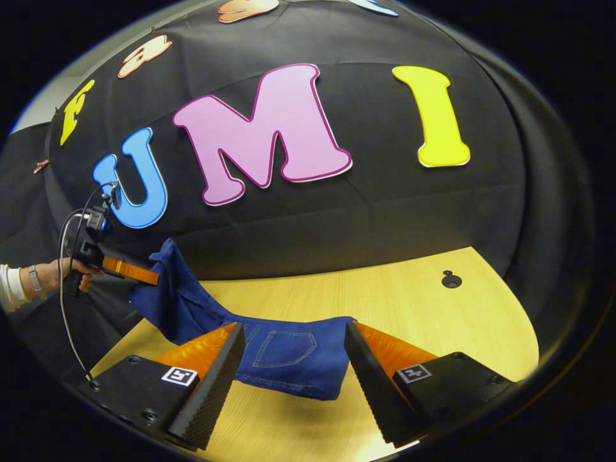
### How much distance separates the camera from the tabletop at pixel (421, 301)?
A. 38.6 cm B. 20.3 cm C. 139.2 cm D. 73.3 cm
A

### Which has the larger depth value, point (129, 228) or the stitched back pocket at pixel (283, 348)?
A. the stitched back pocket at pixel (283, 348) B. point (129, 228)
B

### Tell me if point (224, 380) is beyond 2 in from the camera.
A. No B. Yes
B

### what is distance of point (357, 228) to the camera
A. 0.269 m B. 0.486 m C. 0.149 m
B

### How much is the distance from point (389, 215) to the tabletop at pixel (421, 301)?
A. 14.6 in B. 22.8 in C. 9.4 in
C

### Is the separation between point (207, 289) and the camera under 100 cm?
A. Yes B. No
A

